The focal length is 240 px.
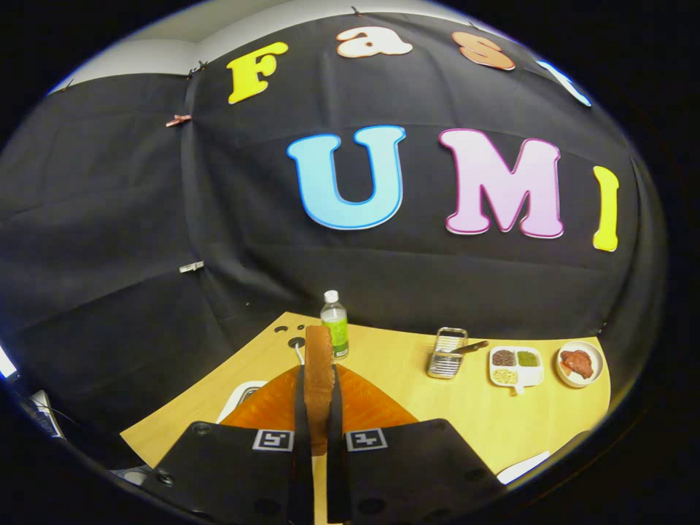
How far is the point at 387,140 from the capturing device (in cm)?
53.6

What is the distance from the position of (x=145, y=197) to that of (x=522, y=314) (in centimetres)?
135.1

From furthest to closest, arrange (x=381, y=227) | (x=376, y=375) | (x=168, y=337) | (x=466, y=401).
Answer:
1. (x=168, y=337)
2. (x=381, y=227)
3. (x=376, y=375)
4. (x=466, y=401)

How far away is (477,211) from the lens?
20.64 inches

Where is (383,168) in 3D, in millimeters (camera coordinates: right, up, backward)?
(92, 277, -567)

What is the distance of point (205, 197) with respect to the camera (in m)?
0.79

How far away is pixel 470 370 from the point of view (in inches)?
18.42

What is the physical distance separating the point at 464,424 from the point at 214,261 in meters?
1.00

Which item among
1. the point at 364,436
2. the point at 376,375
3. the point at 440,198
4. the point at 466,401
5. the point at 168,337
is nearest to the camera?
the point at 364,436

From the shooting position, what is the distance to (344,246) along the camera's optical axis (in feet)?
2.25

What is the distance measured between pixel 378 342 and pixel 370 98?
77.2 cm

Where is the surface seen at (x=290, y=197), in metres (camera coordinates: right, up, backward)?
(-0.175, 0.226, -0.685)

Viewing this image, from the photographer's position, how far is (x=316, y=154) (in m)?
0.61

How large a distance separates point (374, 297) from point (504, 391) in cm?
48.4

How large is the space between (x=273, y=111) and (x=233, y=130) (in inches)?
7.17

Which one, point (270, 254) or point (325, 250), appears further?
point (270, 254)

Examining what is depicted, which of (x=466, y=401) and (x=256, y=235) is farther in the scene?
(x=256, y=235)

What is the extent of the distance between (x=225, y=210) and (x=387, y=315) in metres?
0.71

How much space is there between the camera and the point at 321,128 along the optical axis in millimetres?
574

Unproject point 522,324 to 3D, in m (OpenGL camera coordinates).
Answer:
(0.533, -0.202, -0.564)

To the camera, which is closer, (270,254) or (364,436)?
(364,436)

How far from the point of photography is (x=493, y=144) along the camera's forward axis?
0.45 m

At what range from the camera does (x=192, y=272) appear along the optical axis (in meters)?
0.81
